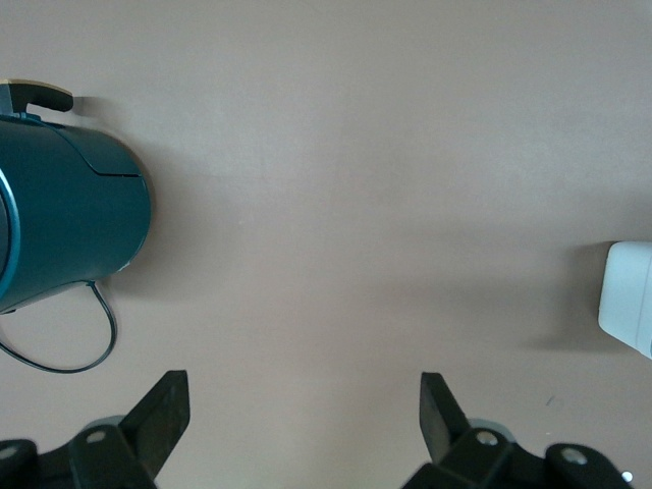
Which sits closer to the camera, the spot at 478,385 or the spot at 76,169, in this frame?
spot at 76,169
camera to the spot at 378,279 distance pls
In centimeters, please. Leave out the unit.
61.3
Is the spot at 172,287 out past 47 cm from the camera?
yes
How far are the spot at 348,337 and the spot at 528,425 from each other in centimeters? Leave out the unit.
33.1
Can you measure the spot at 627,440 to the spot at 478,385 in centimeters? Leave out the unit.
26.3
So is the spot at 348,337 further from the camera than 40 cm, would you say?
yes
